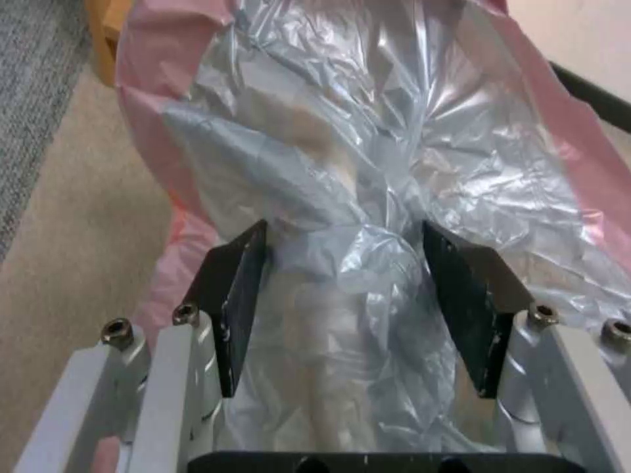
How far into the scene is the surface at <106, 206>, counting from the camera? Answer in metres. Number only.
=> 0.350
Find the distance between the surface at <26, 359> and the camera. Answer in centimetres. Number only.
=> 28.1
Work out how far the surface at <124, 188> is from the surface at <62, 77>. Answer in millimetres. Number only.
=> 133
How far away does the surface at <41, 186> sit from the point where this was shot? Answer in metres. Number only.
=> 0.334
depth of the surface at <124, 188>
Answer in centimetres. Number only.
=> 36.3
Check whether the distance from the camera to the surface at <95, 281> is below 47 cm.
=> yes
